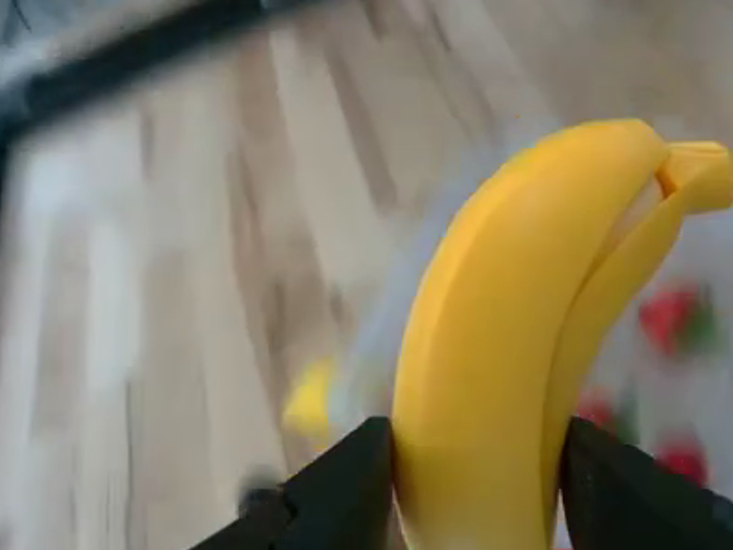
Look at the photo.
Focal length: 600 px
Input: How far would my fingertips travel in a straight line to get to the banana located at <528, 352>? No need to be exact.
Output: Around 3cm
